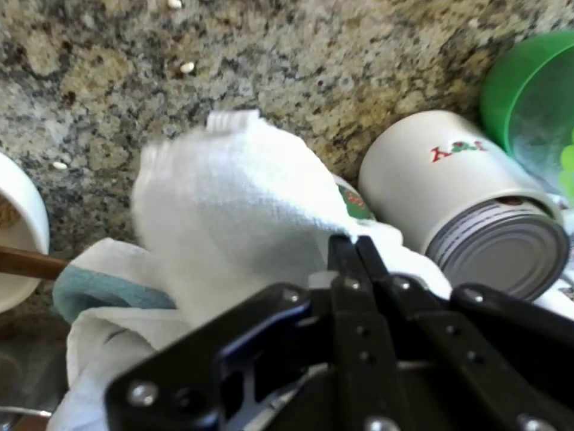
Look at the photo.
[request] the depth at the point at (x=360, y=145) (centimetres)?
[reply] Roughly 33.1 centimeters.
[request] How far back from the lens is the point at (x=426, y=17) (centimetres)?
[reply] Roughly 28.8 centimeters.
[request] I wonder if the point at (x=213, y=385) is further away from the camera than the point at (x=286, y=118). Return a boolean.
[reply] False
